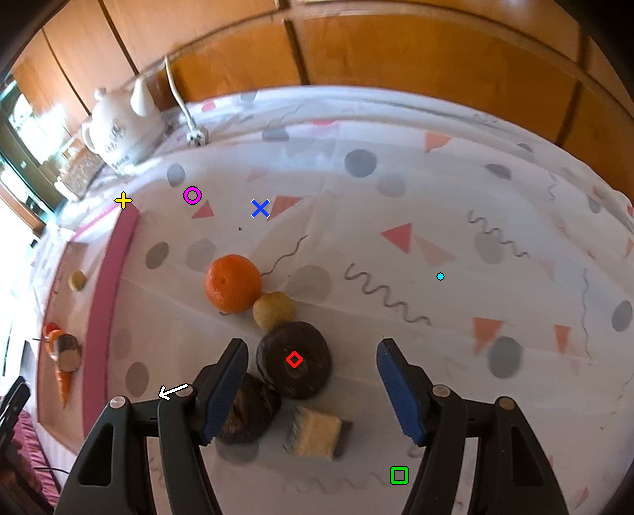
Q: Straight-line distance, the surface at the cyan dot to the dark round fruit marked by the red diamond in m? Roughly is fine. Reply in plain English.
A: Straight-line distance, the surface at the cyan dot to the dark round fruit marked by the red diamond: 0.11 m.
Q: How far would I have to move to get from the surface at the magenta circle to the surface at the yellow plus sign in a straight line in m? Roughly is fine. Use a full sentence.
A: The direct distance between the surface at the magenta circle and the surface at the yellow plus sign works out to 0.10 m.
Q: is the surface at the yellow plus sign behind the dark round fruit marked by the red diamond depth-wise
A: yes
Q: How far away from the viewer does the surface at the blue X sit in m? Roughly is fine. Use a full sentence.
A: From the viewpoint of this photo, the surface at the blue X is 0.21 m away.
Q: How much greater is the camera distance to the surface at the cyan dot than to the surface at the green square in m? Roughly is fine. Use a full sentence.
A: The range offset of the surface at the cyan dot beyond the surface at the green square is 0.05 m.
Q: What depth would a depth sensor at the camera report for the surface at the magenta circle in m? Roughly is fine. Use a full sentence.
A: As far as I can tell, the surface at the magenta circle is 0.24 m from the camera.
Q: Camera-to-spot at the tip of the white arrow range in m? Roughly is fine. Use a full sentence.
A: The camera's distance to the spot at the tip of the white arrow comes out to 0.15 m.
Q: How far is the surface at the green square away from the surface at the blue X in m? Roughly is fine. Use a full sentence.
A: The distance separating the surface at the green square and the surface at the blue X is roughly 0.23 m.
